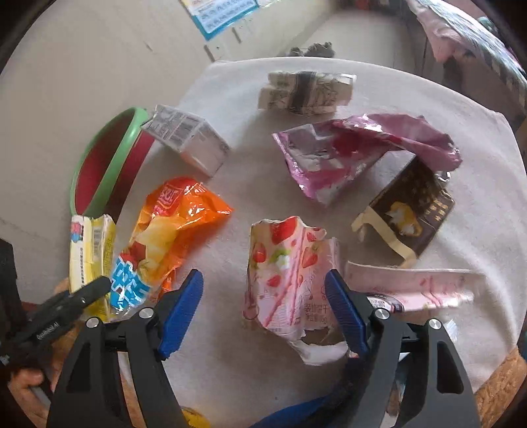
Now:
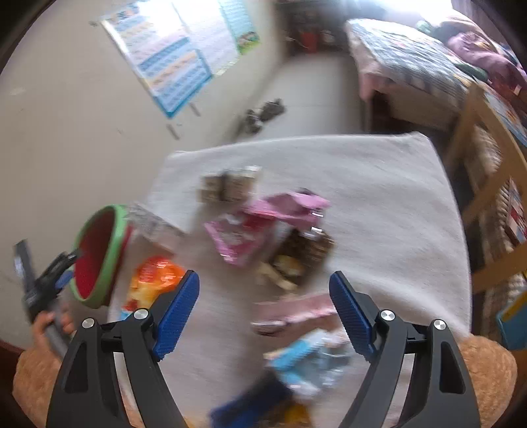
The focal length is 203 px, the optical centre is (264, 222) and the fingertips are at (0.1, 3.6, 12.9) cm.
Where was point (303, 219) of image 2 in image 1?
[442, 153]
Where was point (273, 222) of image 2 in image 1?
[382, 148]
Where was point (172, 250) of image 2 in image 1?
[208, 169]
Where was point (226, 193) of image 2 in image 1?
[306, 100]
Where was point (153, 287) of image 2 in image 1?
[172, 224]
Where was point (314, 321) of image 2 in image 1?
[430, 311]
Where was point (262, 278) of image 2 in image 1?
[364, 229]
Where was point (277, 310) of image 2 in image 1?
[378, 282]
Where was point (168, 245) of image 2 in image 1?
[204, 162]
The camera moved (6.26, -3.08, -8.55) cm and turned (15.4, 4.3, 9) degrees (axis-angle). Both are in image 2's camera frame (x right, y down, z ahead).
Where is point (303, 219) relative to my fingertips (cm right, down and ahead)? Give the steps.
Match in image 1: (442, 153)
Lens distortion: too large to triangulate
Estimated depth ~ 18.9 cm
Right of the camera = (x - centre x) * depth / focal length = (303 - 264) * 18.9 / 203 = 3.6 cm
Down from the camera = (y - centre y) * depth / focal length = (219 - 222) * 18.9 / 203 = -0.3 cm
Offset = (right, down, depth) - fingertips = (3.6, -0.3, 18.9) - (0.1, 3.6, 12.9) = (3.5, -3.9, 6.0) cm
Between the fingers? no
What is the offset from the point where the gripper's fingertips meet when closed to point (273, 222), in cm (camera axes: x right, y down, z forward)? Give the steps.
Match in image 1: (382, 148)
Lens distortion: too large to triangulate
Estimated depth ~ 22.9 cm
Right of the camera = (x - centre x) * depth / focal length = (273 - 264) * 22.9 / 203 = 1.0 cm
Down from the camera = (y - centre y) * depth / focal length = (222 - 222) * 22.9 / 203 = 0.0 cm
Offset = (right, down, depth) - fingertips = (1.0, 0.0, 22.9) - (0.1, 3.6, 12.9) = (0.9, -3.6, 10.0) cm
Between the fingers? no
